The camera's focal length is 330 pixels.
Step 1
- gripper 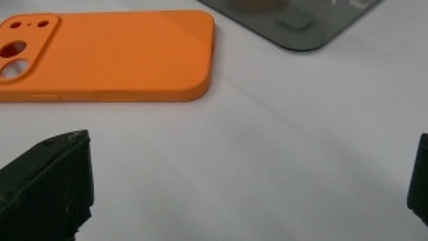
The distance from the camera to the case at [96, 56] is 7.8 inches.
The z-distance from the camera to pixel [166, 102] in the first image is 7.3 inches.
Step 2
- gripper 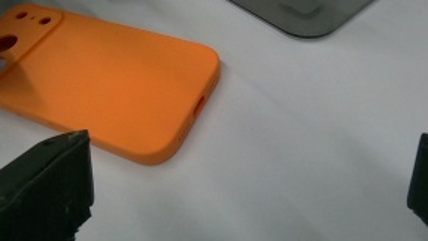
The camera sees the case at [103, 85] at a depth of 6.6 inches.
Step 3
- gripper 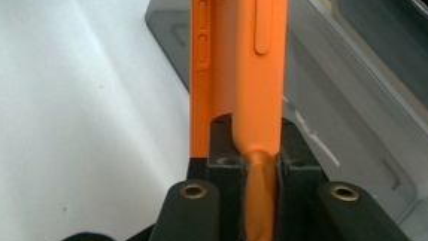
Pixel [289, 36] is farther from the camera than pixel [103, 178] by 6.6 inches.
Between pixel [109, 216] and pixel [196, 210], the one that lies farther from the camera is pixel [109, 216].
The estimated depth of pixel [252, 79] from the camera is 2.9 inches.
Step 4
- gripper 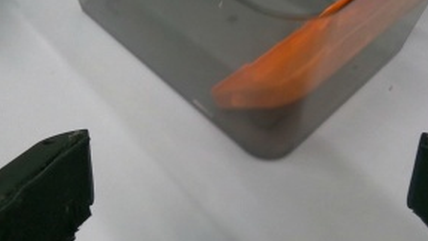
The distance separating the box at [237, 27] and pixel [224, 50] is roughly 0.7 inches.
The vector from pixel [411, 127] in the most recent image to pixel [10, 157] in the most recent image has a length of 9.7 inches.
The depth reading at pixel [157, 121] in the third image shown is 7.5 inches.
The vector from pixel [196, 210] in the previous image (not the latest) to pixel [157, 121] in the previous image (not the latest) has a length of 5.2 inches.
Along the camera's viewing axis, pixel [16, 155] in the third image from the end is 6.4 inches out.
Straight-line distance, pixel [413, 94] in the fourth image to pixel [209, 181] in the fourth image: 5.9 inches.
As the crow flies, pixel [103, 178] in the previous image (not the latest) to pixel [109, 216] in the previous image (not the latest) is 0.8 inches.
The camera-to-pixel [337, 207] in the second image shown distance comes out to 5.2 inches.
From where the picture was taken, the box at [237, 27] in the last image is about 5.2 inches away.
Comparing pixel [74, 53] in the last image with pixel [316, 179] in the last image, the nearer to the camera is pixel [316, 179] in the last image.
